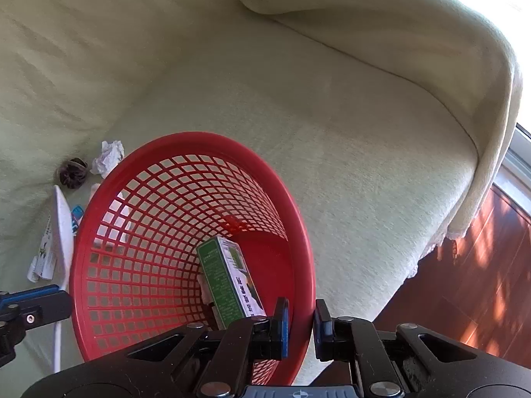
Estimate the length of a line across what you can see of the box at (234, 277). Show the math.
Physical span ≈ 4.5 cm
Opposite edges: (208, 286), (249, 273)
Span in pixels = √((249 - 208)² + (286 - 273)²) = 43 px
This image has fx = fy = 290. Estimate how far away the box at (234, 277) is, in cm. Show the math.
Depth = focal length × physical span / span in pixels = 290 × 4.5 / 43 = 30.3 cm
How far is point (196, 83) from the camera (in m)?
0.452
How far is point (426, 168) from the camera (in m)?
0.381
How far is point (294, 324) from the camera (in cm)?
12.2
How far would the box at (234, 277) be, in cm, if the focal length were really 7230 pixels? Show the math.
Depth = focal length × physical span / span in pixels = 7230 × 4.5 / 43 = 756.6 cm
